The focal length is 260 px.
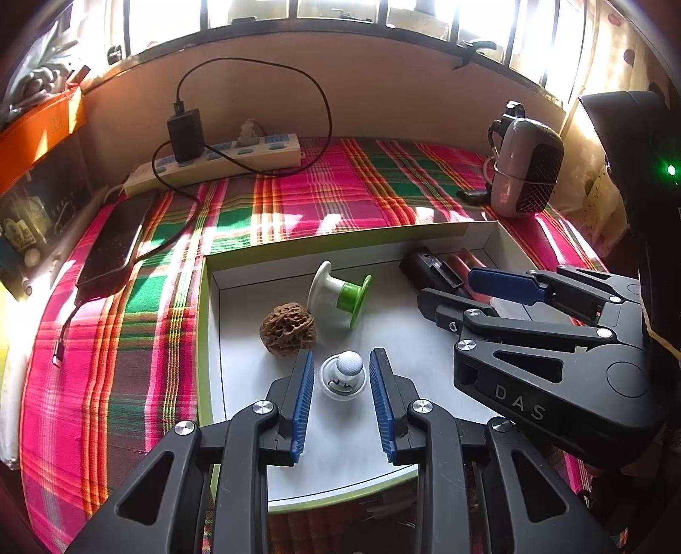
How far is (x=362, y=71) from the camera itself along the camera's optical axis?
0.313 meters

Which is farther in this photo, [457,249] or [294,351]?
[457,249]

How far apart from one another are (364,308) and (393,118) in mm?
388

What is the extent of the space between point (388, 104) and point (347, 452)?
1.573ft

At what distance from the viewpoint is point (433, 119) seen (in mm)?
395

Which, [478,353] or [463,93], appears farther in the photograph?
[463,93]

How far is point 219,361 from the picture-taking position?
0.465ft

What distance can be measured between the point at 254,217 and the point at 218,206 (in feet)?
0.181

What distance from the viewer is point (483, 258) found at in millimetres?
218

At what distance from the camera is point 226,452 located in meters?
0.056

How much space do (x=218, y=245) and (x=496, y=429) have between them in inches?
8.86

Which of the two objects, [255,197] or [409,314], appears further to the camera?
[255,197]

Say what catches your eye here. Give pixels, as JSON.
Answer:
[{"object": "little clear-based knob", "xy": [344, 375]}]

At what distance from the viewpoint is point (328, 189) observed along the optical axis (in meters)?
0.271

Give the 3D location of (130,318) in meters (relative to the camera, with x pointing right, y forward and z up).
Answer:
(-0.163, 0.155, -0.023)

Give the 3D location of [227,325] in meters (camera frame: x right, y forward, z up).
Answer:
(-0.074, 0.159, -0.023)

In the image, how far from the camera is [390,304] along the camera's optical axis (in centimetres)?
17.9

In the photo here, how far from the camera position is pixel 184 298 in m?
0.171
